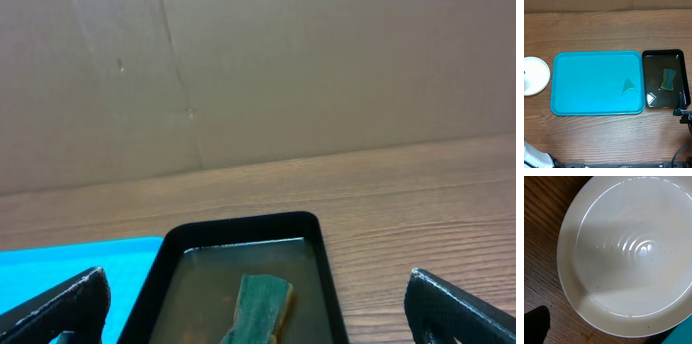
How far to go forward till I'm level with the round white plate @ (643, 250), in inches?

about 3.6 in

Say the move that gets the fingers lined up with the round white plate @ (643, 250). I need it in inches.

0.9 in right, 0.2 in up

